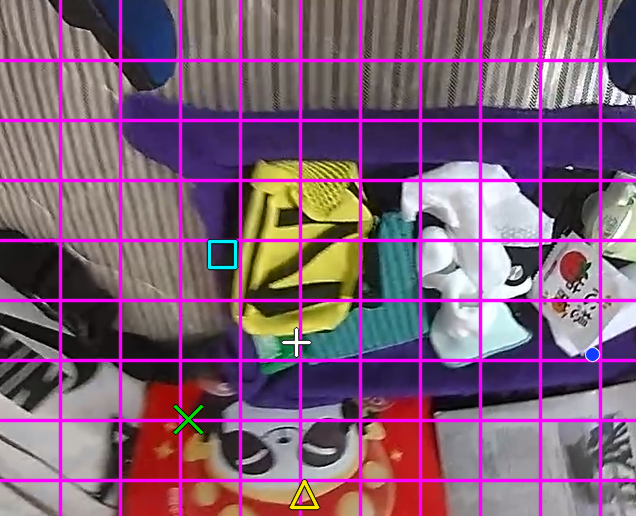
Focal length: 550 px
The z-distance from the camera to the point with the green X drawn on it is 0.395 m.
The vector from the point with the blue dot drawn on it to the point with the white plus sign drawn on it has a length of 0.236 m.
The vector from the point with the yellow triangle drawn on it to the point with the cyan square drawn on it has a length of 0.175 m.
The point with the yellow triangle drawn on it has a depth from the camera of 0.351 m.
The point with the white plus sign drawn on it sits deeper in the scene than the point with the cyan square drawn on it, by 0.071 m.
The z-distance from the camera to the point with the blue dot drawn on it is 0.394 m.
